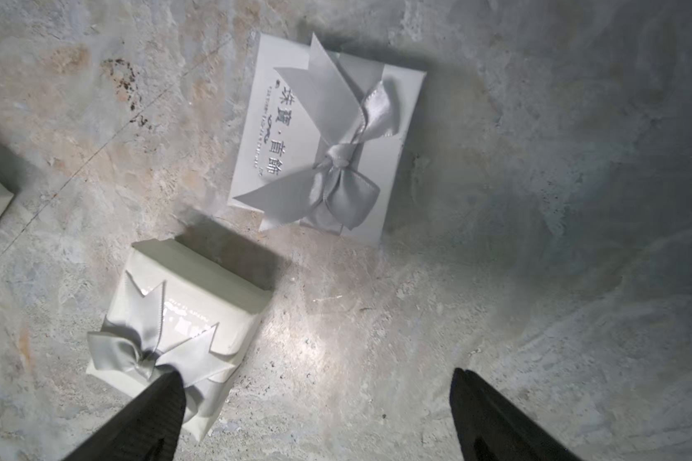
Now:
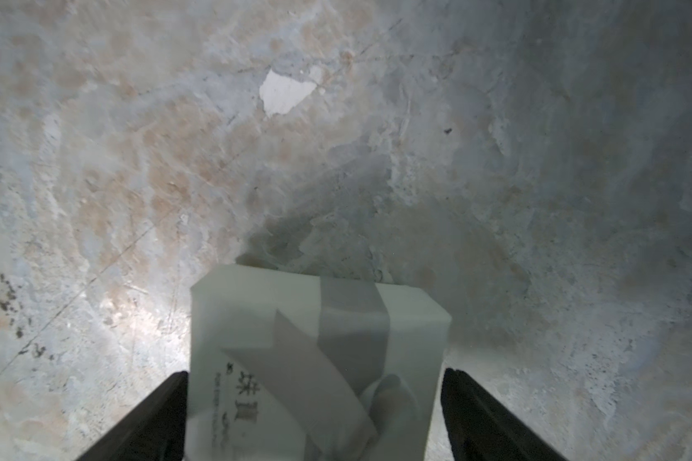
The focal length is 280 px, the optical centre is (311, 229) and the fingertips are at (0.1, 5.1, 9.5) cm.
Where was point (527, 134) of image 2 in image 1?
out of view
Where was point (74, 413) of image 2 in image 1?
[158, 172]
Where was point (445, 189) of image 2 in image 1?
[443, 31]
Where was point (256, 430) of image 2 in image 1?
[288, 130]
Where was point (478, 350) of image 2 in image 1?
[454, 166]
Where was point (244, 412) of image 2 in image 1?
[282, 116]
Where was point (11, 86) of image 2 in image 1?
out of view
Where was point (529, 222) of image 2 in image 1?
[506, 64]
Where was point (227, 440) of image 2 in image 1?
[269, 136]
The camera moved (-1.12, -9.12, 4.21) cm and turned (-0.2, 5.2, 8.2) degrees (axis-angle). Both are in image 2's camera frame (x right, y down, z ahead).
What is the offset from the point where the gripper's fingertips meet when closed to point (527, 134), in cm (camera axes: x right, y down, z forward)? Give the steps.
In image 1: out of view, so can't triangulate
Estimated depth ≈ 10.8 cm
Right of the camera ≈ 8.3 cm
Down from the camera ≈ -3.4 cm
Offset = (right, down, depth) - fingertips = (8.3, -3.4, 10.8) - (0.1, 5.1, 9.5) = (8.2, -8.5, 1.3) cm
Would closing now pinch that exact spot? no
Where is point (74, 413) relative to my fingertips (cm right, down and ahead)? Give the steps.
In image 1: (158, 172)
Lens distortion: small, but non-square pixels can throw off triangulation
Estimated depth ≈ 11.8 cm
Right of the camera ≈ -10.0 cm
Down from the camera ≈ 7.3 cm
Offset = (right, down, depth) - fingertips = (-10.0, 7.3, 11.8) - (0.1, 5.1, 9.5) = (-10.1, 2.2, 2.3) cm
Would closing now pinch that exact spot? no
